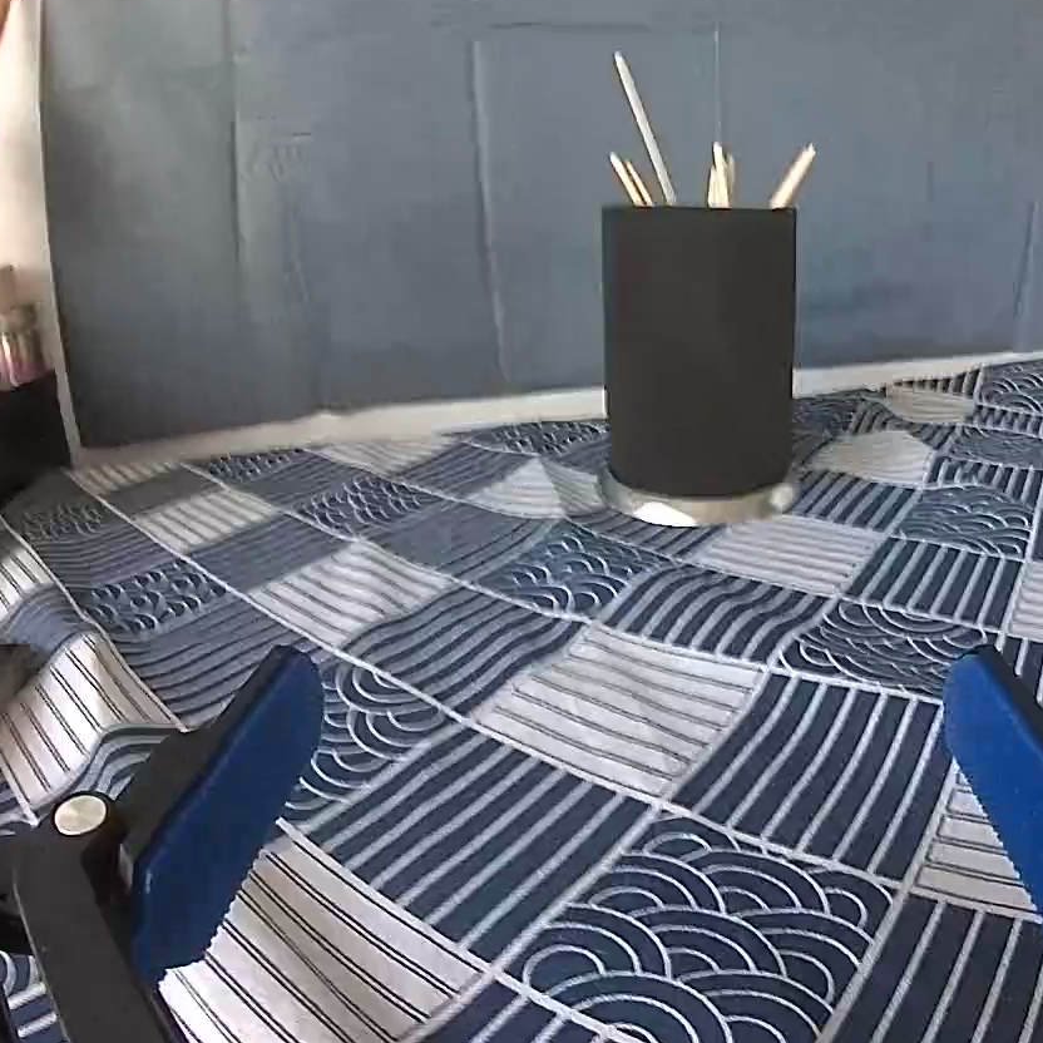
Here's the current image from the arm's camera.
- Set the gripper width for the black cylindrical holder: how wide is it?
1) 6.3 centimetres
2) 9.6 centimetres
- 2)
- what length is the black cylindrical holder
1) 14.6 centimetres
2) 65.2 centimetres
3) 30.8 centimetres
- 1)
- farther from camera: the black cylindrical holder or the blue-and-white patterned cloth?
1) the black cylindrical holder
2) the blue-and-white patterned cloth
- 1)
